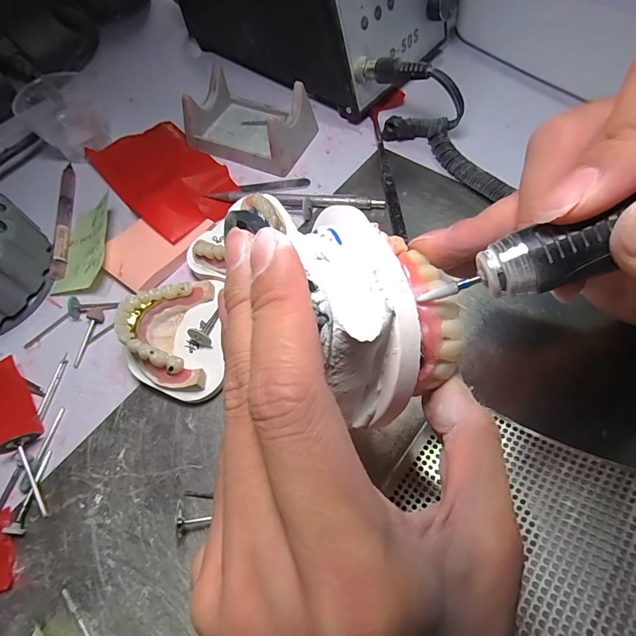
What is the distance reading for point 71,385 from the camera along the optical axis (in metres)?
0.24

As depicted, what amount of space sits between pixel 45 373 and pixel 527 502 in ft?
0.94

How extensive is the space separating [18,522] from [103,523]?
0.04 m

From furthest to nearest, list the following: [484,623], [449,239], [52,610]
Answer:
[52,610] → [449,239] → [484,623]

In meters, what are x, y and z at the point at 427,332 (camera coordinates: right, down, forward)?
(0.035, 0.004, 0.120)

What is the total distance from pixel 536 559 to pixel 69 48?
586mm

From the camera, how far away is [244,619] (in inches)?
2.97

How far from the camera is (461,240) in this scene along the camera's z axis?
12.5cm

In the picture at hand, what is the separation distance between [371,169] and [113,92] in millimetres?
281

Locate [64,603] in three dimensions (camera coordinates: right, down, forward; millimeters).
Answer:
(-125, 140, 187)

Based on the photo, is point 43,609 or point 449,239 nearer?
point 449,239

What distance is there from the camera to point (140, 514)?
0.669ft

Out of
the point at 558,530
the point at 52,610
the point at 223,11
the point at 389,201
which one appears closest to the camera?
the point at 558,530

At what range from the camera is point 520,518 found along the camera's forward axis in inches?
6.79

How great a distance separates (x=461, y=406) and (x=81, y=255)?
0.28 m

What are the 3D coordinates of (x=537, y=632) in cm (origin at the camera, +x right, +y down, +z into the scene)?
(8.3, 11.8, 14.3)

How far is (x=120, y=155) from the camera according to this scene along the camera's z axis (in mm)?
334

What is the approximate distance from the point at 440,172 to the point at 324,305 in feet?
0.84

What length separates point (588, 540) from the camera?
0.15 metres

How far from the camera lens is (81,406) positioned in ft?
0.77

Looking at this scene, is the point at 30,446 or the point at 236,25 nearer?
the point at 30,446

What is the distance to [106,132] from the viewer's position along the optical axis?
0.35m
